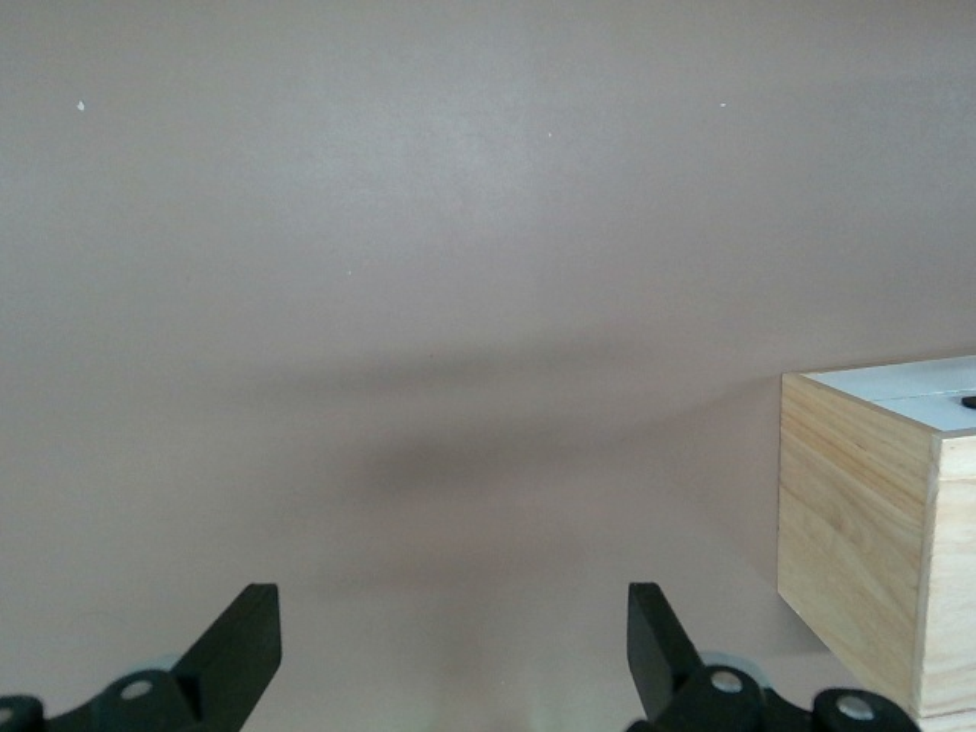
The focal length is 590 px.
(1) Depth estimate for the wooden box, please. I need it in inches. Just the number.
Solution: 19.1
